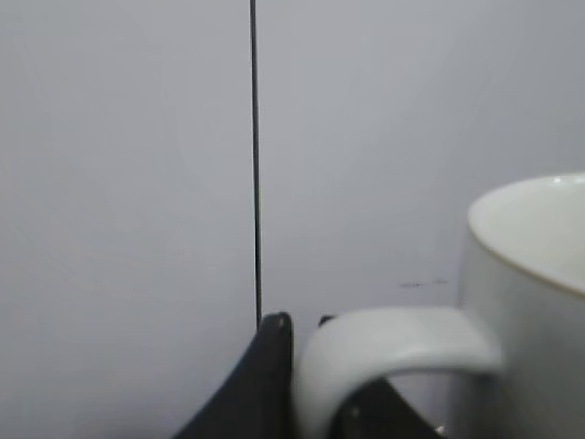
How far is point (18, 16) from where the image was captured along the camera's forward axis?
306 mm

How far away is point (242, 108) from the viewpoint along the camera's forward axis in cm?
34.7

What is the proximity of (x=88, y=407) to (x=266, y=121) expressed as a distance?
0.241m

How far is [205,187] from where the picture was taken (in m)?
0.361

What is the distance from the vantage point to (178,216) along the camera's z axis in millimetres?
363

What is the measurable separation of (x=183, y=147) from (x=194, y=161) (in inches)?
0.44

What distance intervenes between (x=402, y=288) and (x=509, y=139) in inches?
5.44

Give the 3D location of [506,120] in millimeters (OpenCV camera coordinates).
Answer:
(157, -72, 394)

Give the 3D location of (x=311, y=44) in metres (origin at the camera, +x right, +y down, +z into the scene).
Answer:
(0.012, -0.112, 0.343)

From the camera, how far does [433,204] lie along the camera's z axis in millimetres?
406

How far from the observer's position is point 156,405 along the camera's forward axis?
402 millimetres

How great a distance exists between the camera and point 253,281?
0.389 m

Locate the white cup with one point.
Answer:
(554, 337)

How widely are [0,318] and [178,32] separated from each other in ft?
0.718

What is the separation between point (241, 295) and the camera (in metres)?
0.390
